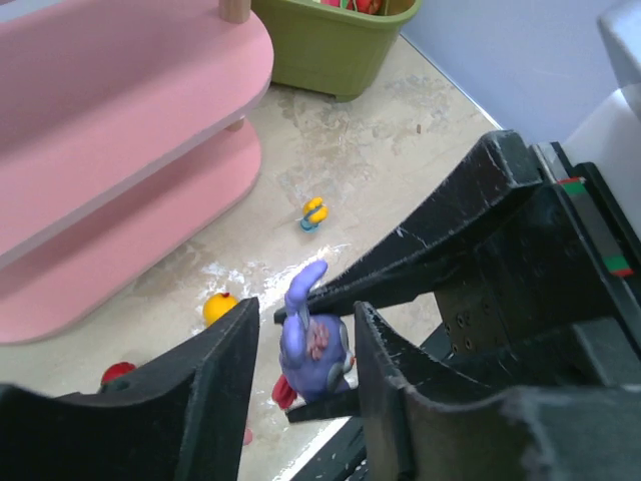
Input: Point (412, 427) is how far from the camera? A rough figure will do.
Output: 59 millimeters
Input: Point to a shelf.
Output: (121, 111)
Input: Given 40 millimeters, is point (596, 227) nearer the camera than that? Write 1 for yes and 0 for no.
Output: 0
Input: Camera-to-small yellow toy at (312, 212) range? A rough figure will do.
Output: 483 millimeters
